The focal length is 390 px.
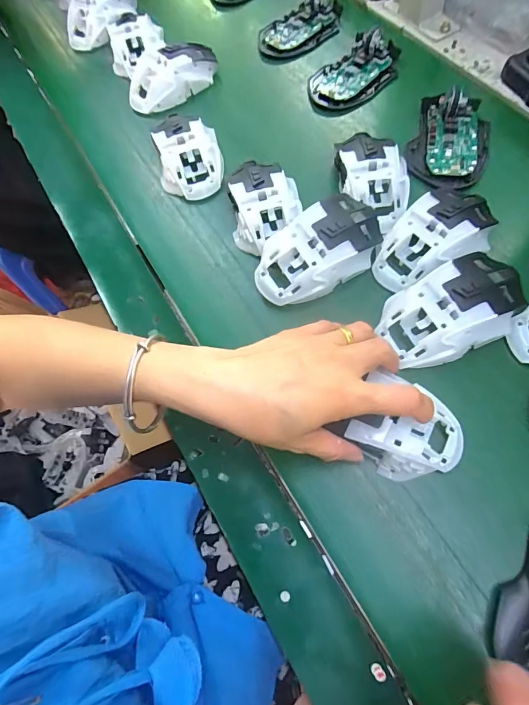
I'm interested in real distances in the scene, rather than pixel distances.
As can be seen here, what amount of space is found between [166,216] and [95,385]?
0.22 meters

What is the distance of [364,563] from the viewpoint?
0.27m

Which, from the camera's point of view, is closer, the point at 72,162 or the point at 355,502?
the point at 355,502

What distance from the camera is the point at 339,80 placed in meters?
0.44

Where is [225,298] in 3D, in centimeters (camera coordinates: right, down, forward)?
(-3.7, -5.1, 36.8)

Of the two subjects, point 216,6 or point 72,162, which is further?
point 216,6

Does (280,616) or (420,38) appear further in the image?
(420,38)

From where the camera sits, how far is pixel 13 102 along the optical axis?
1.662 ft

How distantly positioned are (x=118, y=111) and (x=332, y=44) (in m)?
0.28

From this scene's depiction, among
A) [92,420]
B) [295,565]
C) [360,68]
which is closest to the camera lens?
[295,565]

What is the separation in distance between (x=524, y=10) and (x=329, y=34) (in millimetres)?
207

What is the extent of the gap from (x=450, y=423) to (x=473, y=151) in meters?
0.27

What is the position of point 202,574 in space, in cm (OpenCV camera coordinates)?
(-6.4, 22.8, 40.4)

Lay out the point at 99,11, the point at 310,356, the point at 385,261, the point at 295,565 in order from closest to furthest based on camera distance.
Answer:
the point at 310,356, the point at 295,565, the point at 385,261, the point at 99,11

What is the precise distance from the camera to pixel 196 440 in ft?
1.00

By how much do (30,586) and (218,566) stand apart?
230mm

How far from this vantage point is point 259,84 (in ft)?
1.54

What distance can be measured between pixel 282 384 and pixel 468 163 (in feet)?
0.98

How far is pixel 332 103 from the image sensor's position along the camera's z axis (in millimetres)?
432

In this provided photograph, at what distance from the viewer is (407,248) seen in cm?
32.7

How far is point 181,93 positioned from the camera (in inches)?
17.99

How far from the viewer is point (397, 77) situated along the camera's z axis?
440 mm

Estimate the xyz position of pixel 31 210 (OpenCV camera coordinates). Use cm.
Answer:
(-41.0, -24.9, 69.1)
